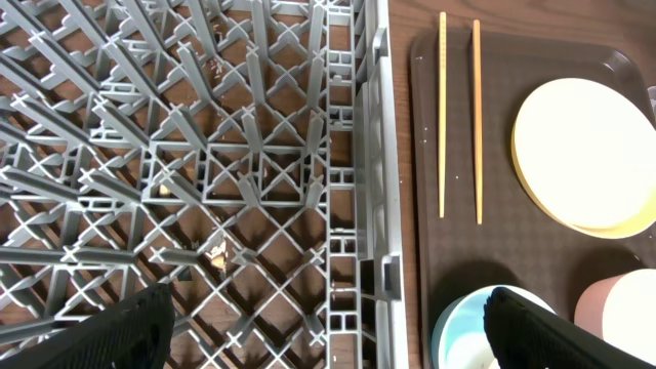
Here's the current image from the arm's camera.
1. For this image, determine the depth of pixel (159, 281). Answer in inches. Number only.
11.0
2. Which is further into the scene, pixel (343, 38) or pixel (278, 338)?
pixel (343, 38)
3. how far is it pixel (299, 149) to pixel (278, 338)
Answer in inches. Number only.
6.9
4. How far away does pixel (452, 190) sit from the point where this was shot in inches? Number only.
13.9
5. Which one is closer up, pixel (508, 110) or pixel (299, 149)?
pixel (299, 149)
6. What's the as-the-crow-flies distance from pixel (337, 298) to pixel (343, 38) in inches? Number only.
11.1
7. What's the camera depth reading for pixel (337, 298) in inches? Number only.
12.0
8. How far are pixel (159, 281) and pixel (452, 190) from each other in inches? Number only.
11.5
